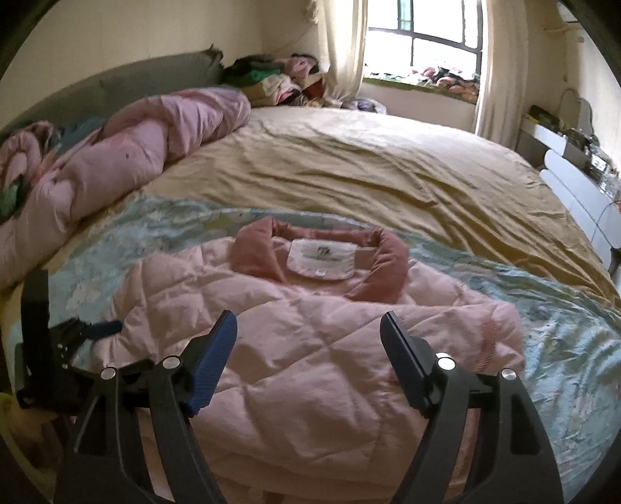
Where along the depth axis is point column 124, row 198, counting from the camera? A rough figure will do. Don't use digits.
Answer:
fifty-eight centimetres
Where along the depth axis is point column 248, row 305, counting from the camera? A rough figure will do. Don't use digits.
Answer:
twenty-one centimetres
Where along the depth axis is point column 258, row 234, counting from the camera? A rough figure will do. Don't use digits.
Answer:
thirty-three centimetres
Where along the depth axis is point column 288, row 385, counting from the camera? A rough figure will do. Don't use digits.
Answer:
sixteen centimetres
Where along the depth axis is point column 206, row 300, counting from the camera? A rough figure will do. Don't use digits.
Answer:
twenty-two centimetres
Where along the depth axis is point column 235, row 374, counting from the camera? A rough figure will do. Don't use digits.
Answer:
seventeen centimetres
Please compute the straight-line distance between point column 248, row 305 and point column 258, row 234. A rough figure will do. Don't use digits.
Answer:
fourteen centimetres
